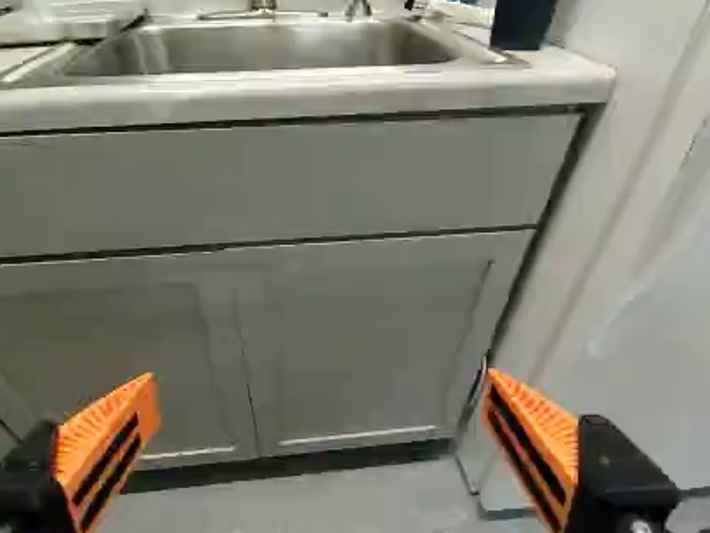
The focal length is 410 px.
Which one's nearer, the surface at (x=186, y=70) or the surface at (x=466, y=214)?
The surface at (x=466, y=214)
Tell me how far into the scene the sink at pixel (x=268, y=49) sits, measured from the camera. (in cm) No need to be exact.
84 cm
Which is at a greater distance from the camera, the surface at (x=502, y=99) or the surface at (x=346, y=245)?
The surface at (x=346, y=245)
